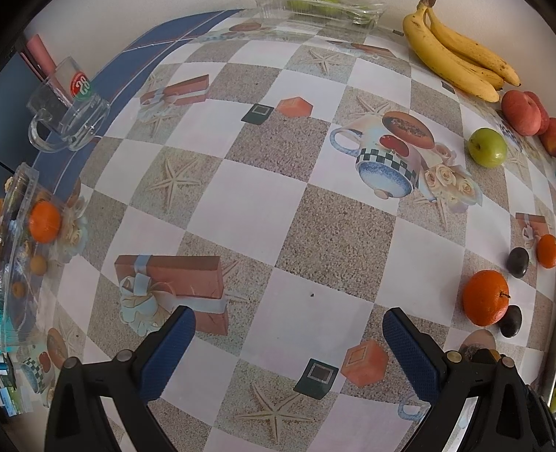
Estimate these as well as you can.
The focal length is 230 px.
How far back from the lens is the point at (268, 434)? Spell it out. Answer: Ten centimetres
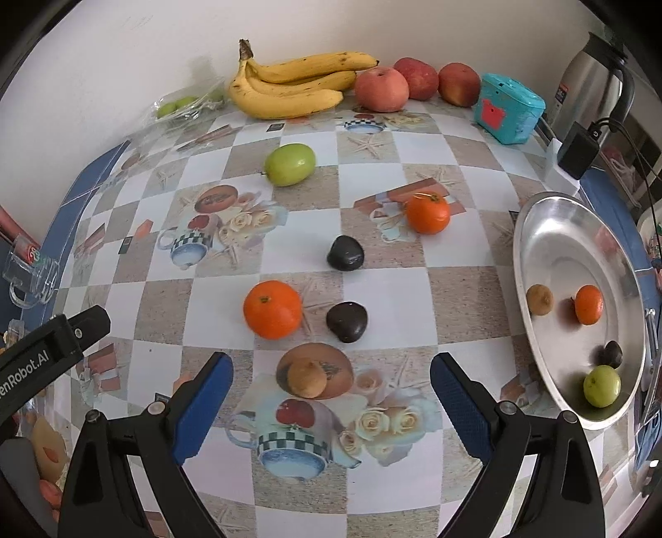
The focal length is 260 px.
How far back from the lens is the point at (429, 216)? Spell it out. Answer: Eighteen centimetres
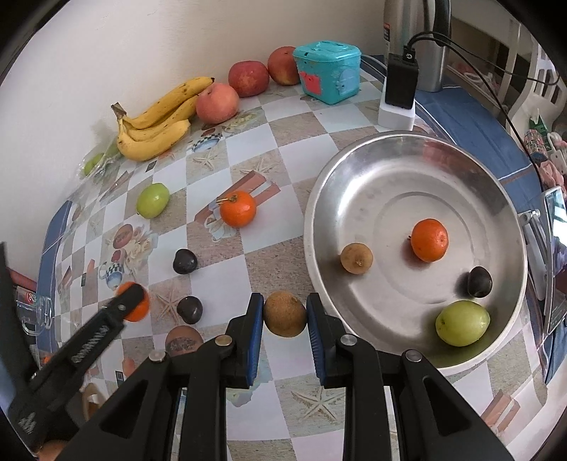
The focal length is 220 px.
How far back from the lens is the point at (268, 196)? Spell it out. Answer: Twenty-three centimetres
